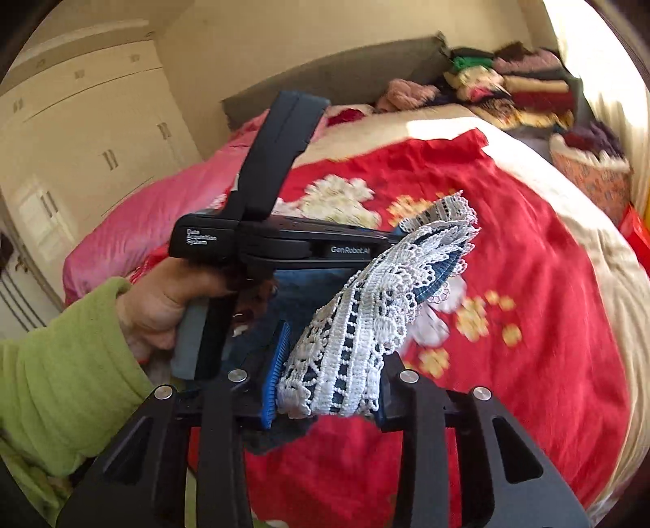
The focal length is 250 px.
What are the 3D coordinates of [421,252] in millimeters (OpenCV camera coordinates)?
(50, -7, 120)

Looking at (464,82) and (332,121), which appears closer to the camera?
(464,82)

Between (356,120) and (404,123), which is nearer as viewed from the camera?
(404,123)

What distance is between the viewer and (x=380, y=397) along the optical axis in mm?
72

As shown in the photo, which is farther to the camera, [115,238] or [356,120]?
[356,120]

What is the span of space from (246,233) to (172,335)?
0.334 ft

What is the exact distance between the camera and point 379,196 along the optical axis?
0.415 m

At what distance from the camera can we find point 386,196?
0.408m

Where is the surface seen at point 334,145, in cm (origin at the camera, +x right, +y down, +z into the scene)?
(4.8, -51.0, 96.6)

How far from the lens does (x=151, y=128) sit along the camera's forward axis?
1.924m

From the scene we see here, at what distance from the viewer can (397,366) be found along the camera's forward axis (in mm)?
83

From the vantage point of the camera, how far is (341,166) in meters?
0.527

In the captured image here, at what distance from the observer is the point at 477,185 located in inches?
12.62

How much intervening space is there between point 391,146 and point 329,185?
0.168 m

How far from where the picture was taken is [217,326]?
15.6cm

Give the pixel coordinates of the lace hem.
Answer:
(358, 325)

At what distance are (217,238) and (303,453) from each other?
6.57 inches
